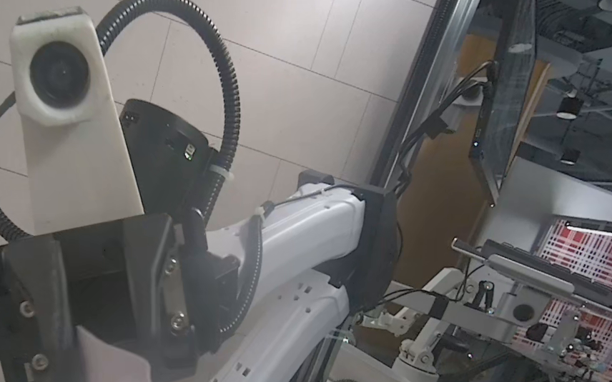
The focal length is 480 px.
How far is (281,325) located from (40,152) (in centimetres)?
30.4

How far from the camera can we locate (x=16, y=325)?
0.164m

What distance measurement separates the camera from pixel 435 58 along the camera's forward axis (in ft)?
2.506

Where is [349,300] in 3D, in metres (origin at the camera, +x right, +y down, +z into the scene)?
(0.039, 0.101, 0.488)

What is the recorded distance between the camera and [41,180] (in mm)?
181

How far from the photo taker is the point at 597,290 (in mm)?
648

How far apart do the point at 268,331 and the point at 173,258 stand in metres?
0.268

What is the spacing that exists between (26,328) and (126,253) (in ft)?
0.166

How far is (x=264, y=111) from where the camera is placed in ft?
2.370

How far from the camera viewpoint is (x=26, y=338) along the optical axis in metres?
0.163

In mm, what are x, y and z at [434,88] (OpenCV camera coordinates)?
(155, -118, 771)

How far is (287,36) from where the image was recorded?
722 mm

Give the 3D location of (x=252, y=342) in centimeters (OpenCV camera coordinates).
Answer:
(-4.8, 13.0, 43.3)

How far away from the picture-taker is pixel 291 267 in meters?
0.392

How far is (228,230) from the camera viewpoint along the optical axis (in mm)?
381
